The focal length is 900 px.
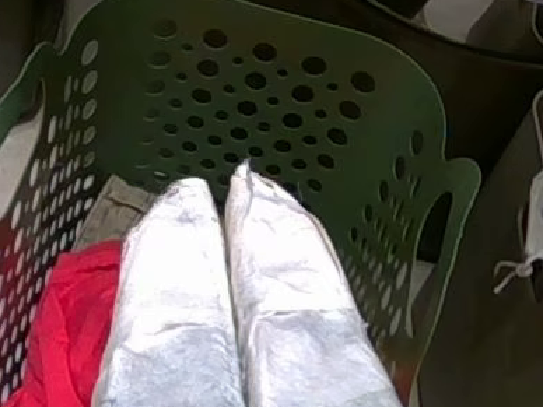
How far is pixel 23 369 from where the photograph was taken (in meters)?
0.641

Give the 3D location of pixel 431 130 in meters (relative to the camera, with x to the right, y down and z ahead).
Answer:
(0.111, -0.051, 0.666)

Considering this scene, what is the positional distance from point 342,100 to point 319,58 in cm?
4.2

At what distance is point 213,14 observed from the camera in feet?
2.277

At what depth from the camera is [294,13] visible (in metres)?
0.724

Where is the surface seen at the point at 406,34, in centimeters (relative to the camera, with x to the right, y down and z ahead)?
(10.0, -12.9, 71.7)

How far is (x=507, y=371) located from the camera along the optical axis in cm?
69.0

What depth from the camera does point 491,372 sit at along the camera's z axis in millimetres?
713

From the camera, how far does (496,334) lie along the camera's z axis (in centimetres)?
71.0

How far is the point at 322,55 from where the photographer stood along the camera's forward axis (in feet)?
2.326

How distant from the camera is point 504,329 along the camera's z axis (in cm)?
69.8

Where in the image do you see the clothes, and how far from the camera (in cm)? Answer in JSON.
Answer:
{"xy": [65, 364], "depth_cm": 64.2}

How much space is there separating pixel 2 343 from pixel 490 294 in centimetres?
37.9
